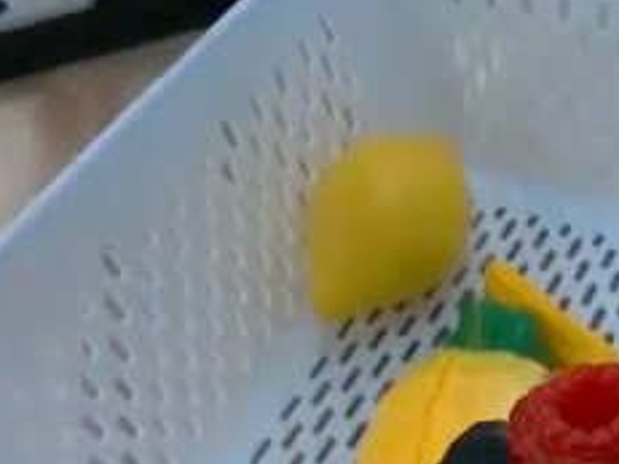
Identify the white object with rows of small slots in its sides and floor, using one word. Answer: basket
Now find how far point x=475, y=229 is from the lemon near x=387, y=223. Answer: 4.2 cm
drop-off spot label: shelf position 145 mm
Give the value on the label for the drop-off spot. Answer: 145 mm
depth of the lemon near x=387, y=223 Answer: 23.2 cm
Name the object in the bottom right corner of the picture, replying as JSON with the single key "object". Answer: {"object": "raspberry"}
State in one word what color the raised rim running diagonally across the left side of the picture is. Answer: white
